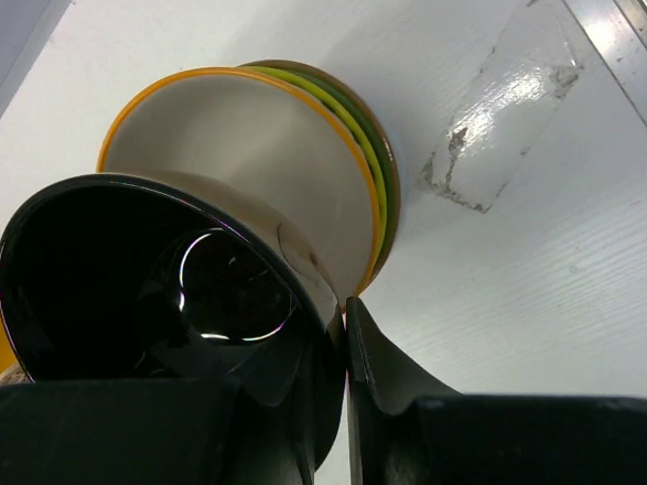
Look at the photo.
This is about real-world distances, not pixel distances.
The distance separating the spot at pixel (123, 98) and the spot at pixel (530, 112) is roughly 27.1 cm.
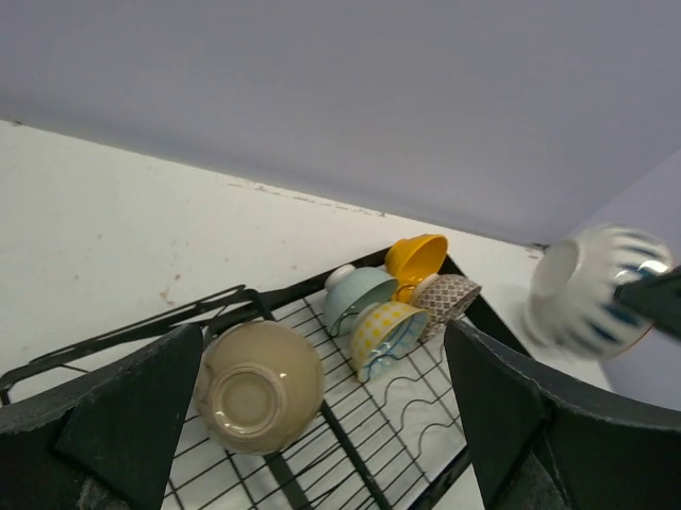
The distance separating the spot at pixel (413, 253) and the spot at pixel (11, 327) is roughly 45.7 cm.
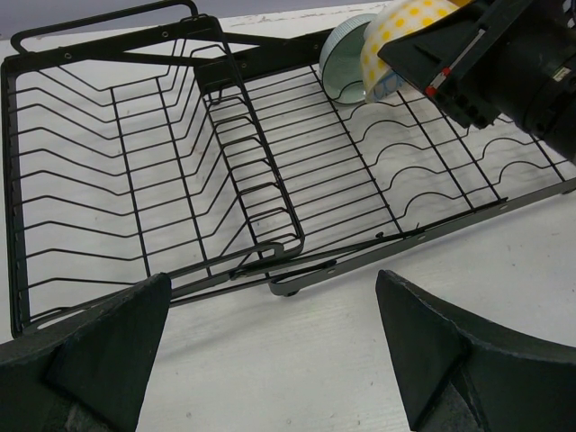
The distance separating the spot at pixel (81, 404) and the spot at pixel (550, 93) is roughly 25.2 cm.
